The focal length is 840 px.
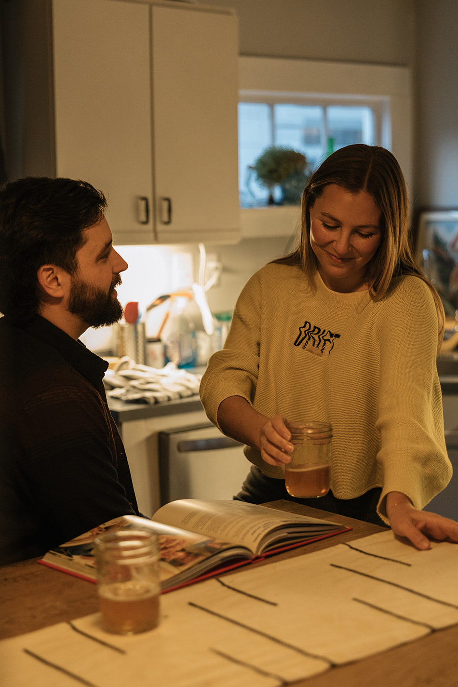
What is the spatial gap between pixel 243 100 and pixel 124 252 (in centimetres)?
91

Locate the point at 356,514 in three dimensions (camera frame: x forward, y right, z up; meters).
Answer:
(1.71, 0.26, -0.35)

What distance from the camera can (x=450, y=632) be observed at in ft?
3.32

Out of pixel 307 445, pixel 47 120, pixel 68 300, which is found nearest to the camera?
pixel 307 445

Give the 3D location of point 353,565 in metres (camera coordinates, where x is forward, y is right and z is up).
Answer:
(1.22, 0.18, -0.32)

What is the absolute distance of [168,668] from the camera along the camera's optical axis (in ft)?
3.01

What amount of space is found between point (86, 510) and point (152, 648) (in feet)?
1.48

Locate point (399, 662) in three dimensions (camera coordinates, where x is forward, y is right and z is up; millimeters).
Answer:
(939, 190, -355)

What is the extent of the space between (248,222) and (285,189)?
256 mm

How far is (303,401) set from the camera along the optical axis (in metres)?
1.73

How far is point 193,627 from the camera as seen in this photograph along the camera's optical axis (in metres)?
1.02

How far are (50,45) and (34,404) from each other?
5.95 ft

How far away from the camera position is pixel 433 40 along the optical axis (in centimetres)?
399

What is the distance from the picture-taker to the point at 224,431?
5.68 ft

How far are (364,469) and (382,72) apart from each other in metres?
2.81

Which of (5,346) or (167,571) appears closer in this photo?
(167,571)

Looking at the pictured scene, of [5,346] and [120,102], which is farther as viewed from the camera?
[120,102]

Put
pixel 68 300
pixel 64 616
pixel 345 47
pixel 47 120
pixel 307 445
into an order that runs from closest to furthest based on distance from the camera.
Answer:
pixel 64 616 < pixel 307 445 < pixel 68 300 < pixel 47 120 < pixel 345 47

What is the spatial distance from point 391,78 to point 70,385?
121 inches

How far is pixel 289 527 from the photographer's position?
133 centimetres

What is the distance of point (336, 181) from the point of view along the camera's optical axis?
5.49ft

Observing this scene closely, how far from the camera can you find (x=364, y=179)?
5.42 feet
